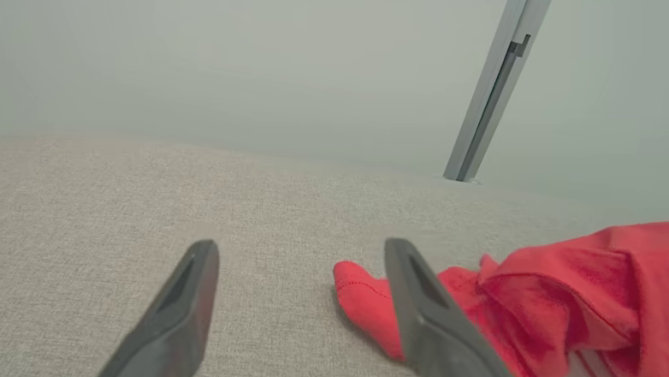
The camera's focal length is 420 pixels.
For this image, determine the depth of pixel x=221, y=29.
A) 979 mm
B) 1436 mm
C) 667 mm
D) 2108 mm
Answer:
C
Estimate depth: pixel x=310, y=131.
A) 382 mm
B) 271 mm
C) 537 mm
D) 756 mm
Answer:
D
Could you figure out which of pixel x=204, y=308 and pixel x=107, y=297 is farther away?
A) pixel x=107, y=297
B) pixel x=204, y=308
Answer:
A
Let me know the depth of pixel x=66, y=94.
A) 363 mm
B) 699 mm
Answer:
B
